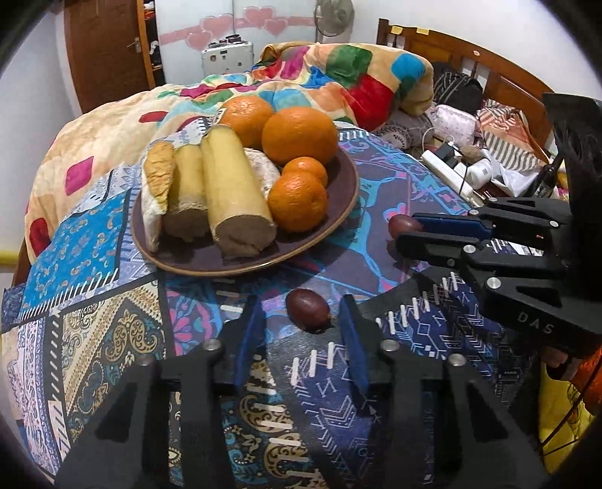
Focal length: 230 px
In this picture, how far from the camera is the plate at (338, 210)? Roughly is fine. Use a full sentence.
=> The plate at (338, 210) sits 15 cm from the camera.
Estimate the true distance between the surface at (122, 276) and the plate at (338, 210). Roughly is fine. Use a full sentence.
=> The 3D distance between the surface at (122, 276) and the plate at (338, 210) comes to 17 cm.
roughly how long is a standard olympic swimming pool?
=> 50 metres
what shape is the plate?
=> the plate is round.
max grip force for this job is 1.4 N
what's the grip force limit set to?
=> the grip force limit is 1.4 N.
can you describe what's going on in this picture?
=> a gripper is reaching toward a small dark reddish oval item on a patterned cloth, with a dish of fruit behind it and another gripper holding a similar item on the right.
